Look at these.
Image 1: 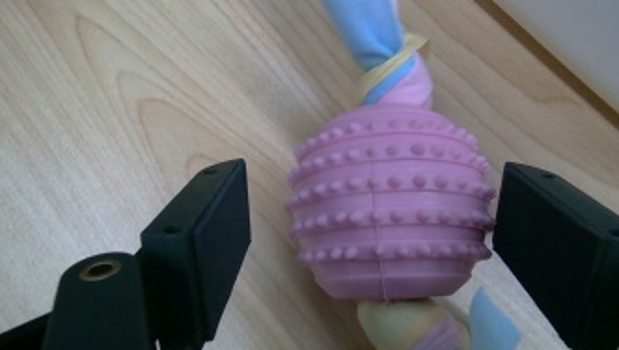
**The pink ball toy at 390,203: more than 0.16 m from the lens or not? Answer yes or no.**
no

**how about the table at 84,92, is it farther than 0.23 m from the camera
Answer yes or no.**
no

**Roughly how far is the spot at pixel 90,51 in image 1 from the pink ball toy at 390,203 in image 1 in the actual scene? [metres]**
0.140

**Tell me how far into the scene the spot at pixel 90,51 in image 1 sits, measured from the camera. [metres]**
0.160

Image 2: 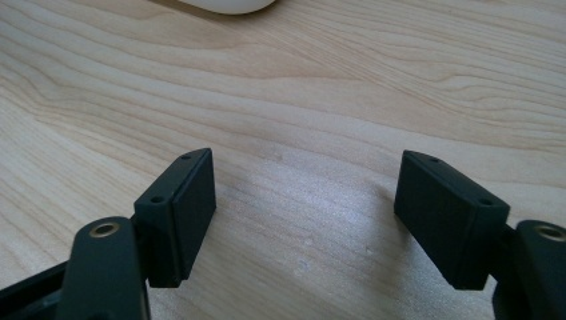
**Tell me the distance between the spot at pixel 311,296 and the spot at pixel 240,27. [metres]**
0.131

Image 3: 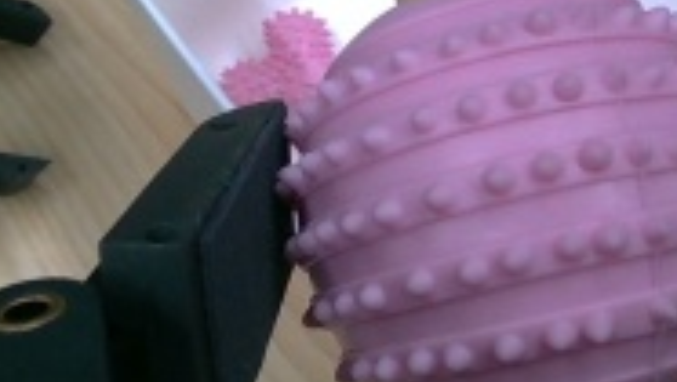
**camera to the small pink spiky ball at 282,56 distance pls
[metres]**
0.324

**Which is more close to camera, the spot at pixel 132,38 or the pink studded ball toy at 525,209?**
pink studded ball toy at 525,209

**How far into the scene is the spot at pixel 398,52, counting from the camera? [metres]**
0.083

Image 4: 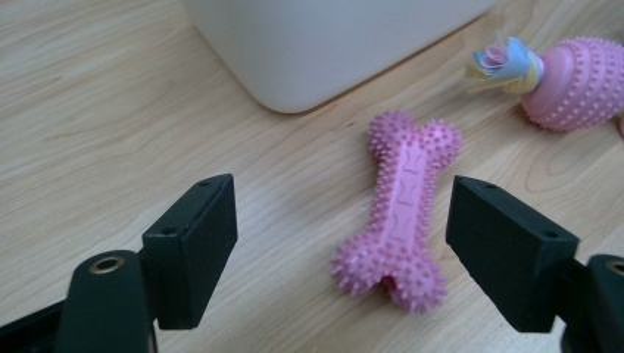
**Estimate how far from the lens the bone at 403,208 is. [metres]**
0.171

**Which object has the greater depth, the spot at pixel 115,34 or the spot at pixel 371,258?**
spot at pixel 115,34

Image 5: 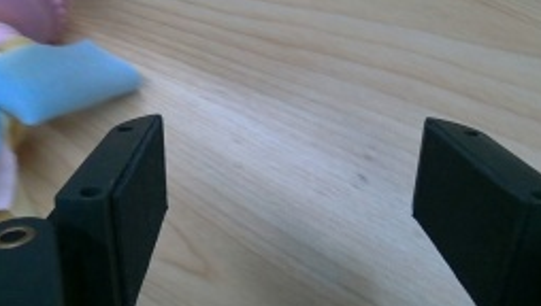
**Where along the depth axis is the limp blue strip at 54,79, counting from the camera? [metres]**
0.131

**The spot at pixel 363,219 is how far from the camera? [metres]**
0.137

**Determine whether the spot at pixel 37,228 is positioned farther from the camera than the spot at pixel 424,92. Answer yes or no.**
no

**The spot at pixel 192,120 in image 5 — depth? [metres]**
0.154

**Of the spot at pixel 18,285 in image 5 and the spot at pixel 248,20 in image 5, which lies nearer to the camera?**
spot at pixel 18,285 in image 5

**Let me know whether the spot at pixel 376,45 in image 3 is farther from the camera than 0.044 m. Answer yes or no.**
yes

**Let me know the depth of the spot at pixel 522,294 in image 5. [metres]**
0.074

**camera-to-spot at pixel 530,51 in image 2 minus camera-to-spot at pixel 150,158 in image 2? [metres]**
0.031

